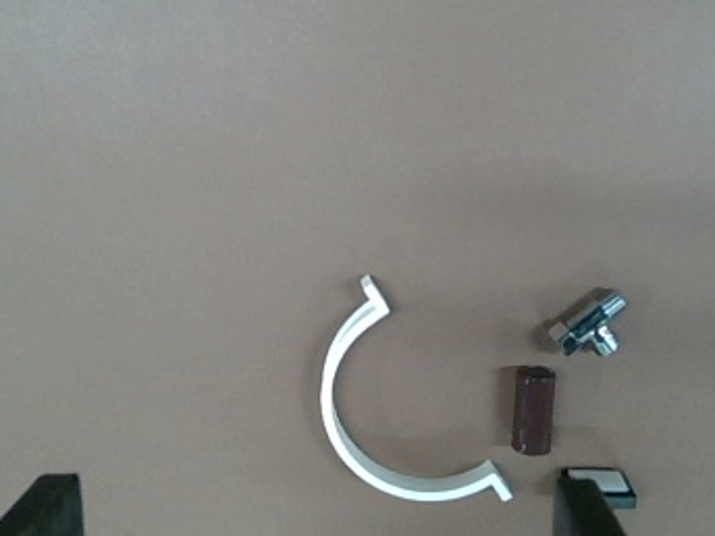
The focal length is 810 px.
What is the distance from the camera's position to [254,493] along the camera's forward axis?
634mm

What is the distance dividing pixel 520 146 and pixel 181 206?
0.821 ft

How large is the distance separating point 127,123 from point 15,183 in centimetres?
9.4

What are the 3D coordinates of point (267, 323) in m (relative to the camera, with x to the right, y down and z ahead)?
(-0.067, 0.040, 0.606)

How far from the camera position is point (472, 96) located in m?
0.572

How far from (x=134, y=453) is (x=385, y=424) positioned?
194 millimetres

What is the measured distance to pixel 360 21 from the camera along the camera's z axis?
0.560 metres

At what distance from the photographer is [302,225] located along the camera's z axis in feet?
1.938

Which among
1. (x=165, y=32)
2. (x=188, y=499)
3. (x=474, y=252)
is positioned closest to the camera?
(x=165, y=32)

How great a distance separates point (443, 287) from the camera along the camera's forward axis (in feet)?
1.975

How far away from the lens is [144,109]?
57.1 cm

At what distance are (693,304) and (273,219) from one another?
0.322m

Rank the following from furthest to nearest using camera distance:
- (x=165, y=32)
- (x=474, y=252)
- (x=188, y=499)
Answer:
(x=188, y=499), (x=474, y=252), (x=165, y=32)

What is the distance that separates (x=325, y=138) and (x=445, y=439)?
24.8 cm

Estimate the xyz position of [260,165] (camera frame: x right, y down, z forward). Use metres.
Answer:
(-0.070, -0.075, 0.581)

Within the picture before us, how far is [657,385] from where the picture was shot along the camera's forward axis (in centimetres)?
62.0

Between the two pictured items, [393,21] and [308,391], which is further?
[308,391]

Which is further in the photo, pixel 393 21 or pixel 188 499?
pixel 188 499

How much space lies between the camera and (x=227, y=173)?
0.582 m

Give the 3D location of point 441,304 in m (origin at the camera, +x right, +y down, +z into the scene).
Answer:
(0.063, 0.027, 0.605)

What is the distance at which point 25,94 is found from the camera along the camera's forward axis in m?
0.568

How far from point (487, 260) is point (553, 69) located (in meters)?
0.147

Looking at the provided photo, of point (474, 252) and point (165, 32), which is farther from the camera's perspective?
point (474, 252)
